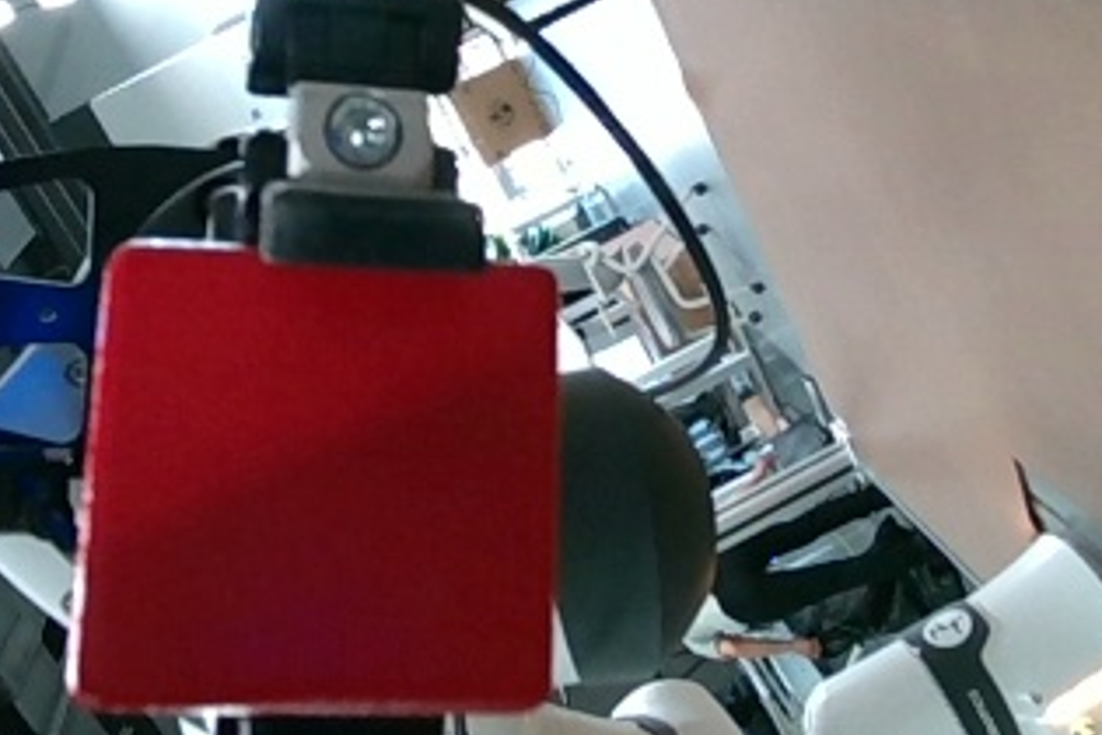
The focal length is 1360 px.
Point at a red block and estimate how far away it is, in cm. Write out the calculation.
Position in the image: (323, 449)
Edge pixels: (90, 473), (558, 496)
Size in the image = √((558 - 90)² + (496 - 473)²) = 469 px
Actual size ≈ 4.6 cm
Distance = focal length × actual size / size in the image = 1360 × 4.6 / 469 = 13.3 cm
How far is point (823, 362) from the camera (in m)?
1.58
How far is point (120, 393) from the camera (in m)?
0.13
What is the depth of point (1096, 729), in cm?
97.1
